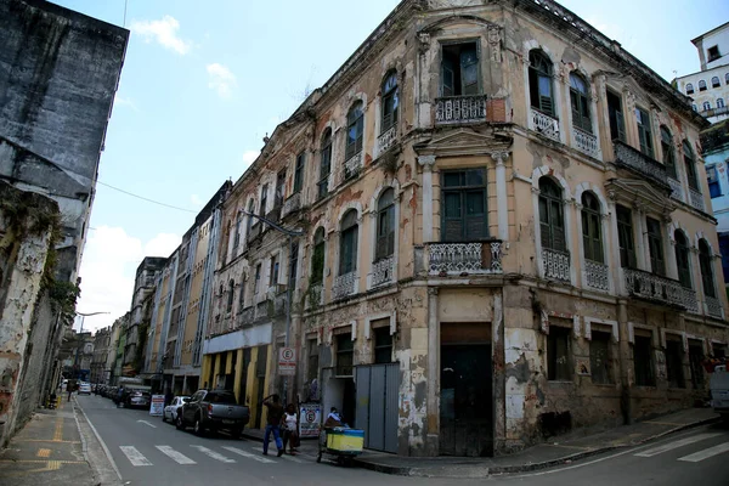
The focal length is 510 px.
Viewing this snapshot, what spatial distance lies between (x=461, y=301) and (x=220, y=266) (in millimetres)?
23509

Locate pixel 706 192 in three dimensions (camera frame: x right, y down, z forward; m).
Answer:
(15.41, -2.27, 22.89)

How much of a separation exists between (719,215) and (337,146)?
21.2 meters

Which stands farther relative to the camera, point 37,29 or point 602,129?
point 37,29

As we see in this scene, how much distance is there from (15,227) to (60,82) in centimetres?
1903

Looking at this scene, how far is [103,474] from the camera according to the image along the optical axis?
9.42 meters

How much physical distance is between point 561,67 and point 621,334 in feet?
29.1

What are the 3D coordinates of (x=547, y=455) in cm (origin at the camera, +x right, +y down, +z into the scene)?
(420, 487, 1167)

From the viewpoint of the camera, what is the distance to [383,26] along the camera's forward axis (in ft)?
59.9

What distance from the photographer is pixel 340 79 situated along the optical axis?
20656 mm

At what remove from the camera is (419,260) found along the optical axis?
1408 centimetres

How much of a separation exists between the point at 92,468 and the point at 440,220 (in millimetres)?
10020

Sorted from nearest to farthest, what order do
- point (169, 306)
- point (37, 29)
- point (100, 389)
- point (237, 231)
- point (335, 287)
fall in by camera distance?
point (335, 287) → point (37, 29) → point (237, 231) → point (169, 306) → point (100, 389)

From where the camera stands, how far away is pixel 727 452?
10562 millimetres

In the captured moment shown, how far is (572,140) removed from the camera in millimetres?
16438

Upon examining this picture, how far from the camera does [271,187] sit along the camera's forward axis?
27344mm

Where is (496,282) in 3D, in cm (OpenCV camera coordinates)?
(346, 104, 1334)

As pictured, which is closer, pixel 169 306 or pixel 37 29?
pixel 37 29

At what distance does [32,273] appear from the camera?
8.55 metres

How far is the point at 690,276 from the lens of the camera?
1980 centimetres

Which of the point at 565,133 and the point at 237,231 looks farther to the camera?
the point at 237,231

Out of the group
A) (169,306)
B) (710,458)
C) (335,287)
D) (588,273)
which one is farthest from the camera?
(169,306)

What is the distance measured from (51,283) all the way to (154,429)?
34.2 ft
